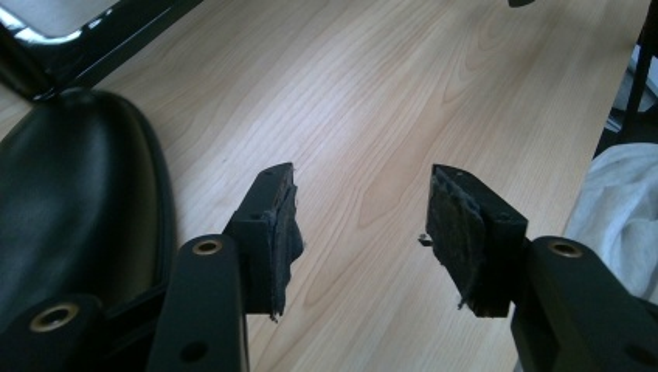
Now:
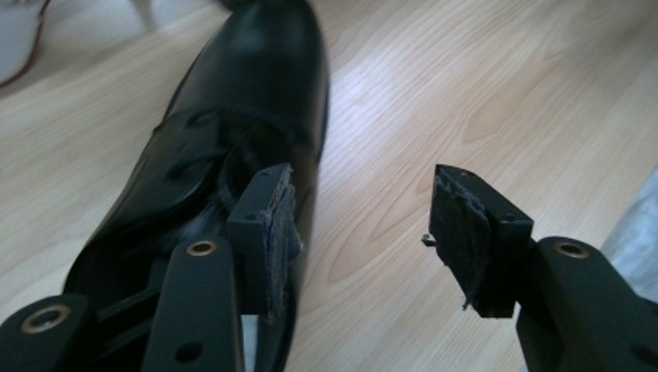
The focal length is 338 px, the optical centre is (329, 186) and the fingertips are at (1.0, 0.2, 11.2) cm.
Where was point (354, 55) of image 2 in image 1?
[212, 141]
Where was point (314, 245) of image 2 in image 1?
out of view
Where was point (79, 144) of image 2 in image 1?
out of view
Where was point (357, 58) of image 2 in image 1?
[217, 144]
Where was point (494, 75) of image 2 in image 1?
[388, 134]
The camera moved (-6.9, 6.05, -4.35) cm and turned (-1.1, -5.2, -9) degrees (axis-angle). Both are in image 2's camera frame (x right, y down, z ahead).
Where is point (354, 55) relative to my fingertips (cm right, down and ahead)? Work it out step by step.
Same point in image 1: (212, 141)
Lens distortion: small
With the camera's turn undone = (212, 141) rotated by (1.1, 5.2, 9) degrees = (254, 121)
Disparity in x = 254 - 354 = -100 px
Pixels from centre = 254 - 329 = -75 px
Depth = (focal length · move right - pixels from centre · move ahead) / disparity = (338 · (-6.9) - (-75) · (-4.35)) / (-100) = (-2332.2 - 326.25) / (-100) = -2658.45 / (-100) = 26.6 cm
Right of the camera = (x - centre x) · depth / focal length = (354 - 329) · 26.6 / 338 = 2.0 cm
Down from the camera = (y - centre y) · depth / focal length = (55 - 186) · 26.6 / 338 = -10.3 cm
From the fingertips = (right, down, depth) - fingertips = (2.0, -10.3, 26.6) - (1.0, 0.2, 11.2) = (1.0, -10.5, 15.4) cm
Between the fingers? no
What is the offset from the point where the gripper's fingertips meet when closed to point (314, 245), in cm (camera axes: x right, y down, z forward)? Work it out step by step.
Same point in image 1: out of view, so can't triangulate
Estimated depth ≈ 21.7 cm
Right of the camera = (x - centre x) · depth / focal length = (314 - 329) · 21.7 / 338 = -1.0 cm
Down from the camera = (y - centre y) · depth / focal length = (245 - 186) · 21.7 / 338 = 3.8 cm
From the fingertips = (right, down, depth) - fingertips = (-1.0, 3.8, 21.7) - (1.0, 0.2, 11.2) = (-2.0, 3.6, 10.5) cm
Between the fingers? no
